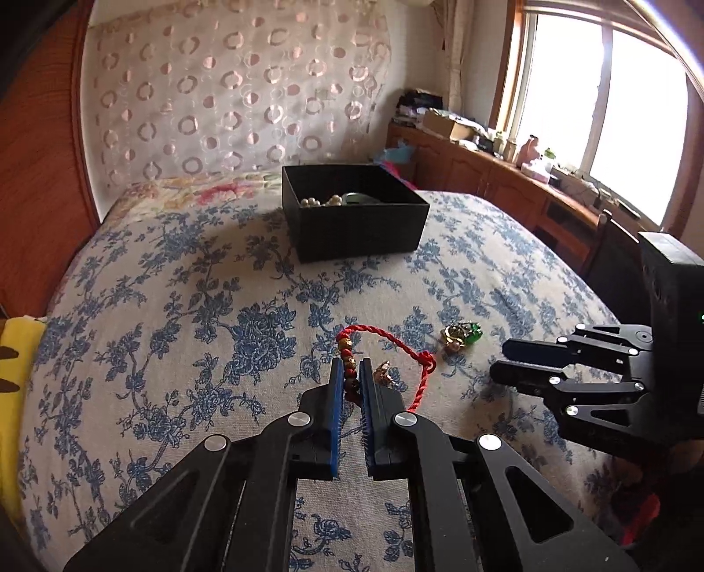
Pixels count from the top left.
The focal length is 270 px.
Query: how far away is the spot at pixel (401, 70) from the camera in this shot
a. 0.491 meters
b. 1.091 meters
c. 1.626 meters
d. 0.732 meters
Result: c
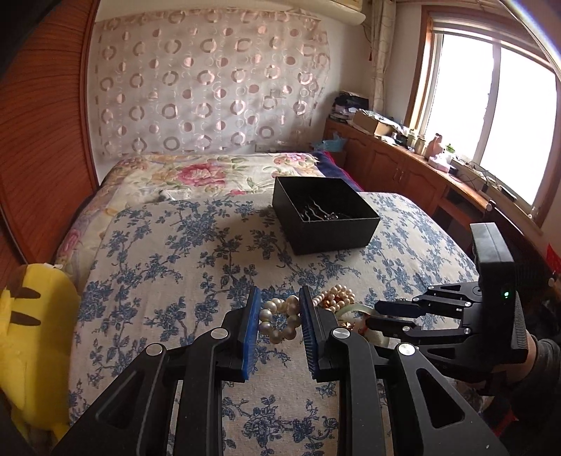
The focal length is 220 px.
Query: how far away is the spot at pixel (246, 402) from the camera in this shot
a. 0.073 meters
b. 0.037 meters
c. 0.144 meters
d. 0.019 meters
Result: c
